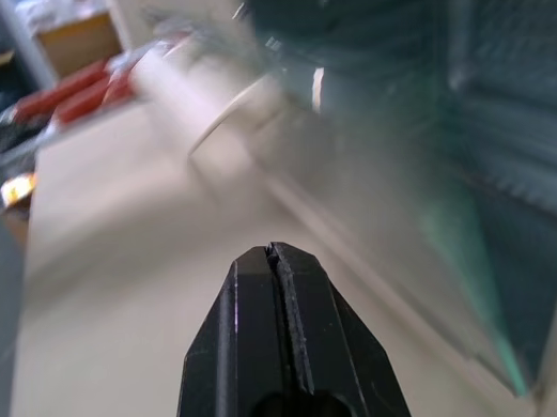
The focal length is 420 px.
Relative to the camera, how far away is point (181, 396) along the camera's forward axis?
0.059m

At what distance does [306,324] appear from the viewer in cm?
6.4

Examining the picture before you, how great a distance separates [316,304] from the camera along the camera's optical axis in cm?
6.8

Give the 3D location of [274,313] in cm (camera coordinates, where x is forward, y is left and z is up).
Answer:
(6.7, 0.1, -1.7)

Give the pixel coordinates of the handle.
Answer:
[203,95]

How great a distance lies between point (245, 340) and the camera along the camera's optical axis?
0.062 meters

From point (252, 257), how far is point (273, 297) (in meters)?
0.017

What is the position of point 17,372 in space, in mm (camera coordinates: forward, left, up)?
(242, 159, -100)

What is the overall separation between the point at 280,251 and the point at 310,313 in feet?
0.069

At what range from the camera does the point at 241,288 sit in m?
0.072

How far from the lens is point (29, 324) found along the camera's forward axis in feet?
0.907

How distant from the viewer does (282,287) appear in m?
0.074

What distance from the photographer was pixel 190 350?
66 mm
